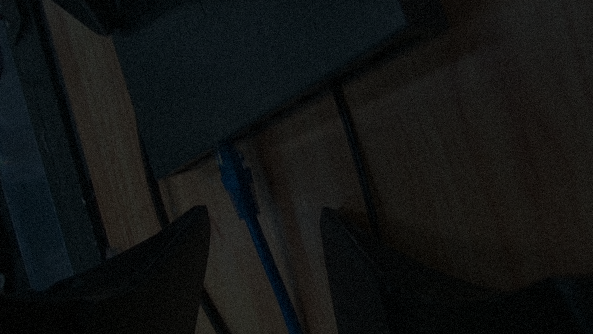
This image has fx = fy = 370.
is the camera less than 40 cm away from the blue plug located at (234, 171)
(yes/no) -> Yes
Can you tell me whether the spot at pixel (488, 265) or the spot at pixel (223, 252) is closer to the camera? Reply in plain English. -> the spot at pixel (488, 265)
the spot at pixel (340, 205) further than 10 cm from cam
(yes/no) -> Yes
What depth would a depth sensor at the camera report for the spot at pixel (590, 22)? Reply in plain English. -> Close to 8.9 cm.
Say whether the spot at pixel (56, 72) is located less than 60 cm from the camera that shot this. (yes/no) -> Yes
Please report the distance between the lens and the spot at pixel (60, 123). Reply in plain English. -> 38.3 cm or so.
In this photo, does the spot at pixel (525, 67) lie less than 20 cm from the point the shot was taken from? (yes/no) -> Yes
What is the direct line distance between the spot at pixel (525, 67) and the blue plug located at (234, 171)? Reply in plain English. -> Roughly 10.9 cm.
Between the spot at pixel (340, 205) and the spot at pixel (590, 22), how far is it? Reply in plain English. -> Roughly 9.1 cm.
